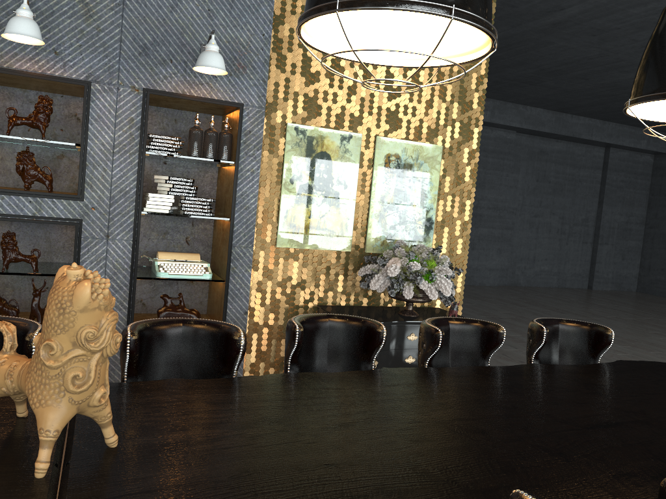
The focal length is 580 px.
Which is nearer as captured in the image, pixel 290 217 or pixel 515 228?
pixel 290 217

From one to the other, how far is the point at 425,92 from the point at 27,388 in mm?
4665

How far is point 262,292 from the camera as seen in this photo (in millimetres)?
5023

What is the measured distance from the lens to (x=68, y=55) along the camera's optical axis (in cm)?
403

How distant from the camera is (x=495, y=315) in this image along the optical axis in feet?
32.6

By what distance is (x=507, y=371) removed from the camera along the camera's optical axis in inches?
110

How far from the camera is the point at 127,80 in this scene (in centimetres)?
419

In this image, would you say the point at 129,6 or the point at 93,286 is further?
the point at 129,6

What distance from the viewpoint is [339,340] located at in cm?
287

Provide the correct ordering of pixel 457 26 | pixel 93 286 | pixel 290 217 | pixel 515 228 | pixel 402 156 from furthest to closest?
pixel 515 228, pixel 402 156, pixel 290 217, pixel 457 26, pixel 93 286

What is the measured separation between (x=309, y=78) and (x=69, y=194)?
2.19 metres

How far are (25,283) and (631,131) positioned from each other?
14636 mm

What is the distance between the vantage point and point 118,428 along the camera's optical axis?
68.2 inches

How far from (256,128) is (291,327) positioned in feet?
7.84

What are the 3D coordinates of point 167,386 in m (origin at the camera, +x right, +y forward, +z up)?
(-0.61, 2.14, -0.53)

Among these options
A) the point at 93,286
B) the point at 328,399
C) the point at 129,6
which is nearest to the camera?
the point at 93,286

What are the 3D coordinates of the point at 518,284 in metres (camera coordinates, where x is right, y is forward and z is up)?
(4.74, 14.71, -1.04)

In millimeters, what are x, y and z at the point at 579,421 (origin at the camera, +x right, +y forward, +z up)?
(934, 2182, -673)

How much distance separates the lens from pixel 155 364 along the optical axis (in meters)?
2.39

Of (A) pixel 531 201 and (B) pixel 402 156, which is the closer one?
(B) pixel 402 156

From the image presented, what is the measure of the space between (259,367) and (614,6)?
5.96 meters

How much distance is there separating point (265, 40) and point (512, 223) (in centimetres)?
1114

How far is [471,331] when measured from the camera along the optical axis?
3116 millimetres
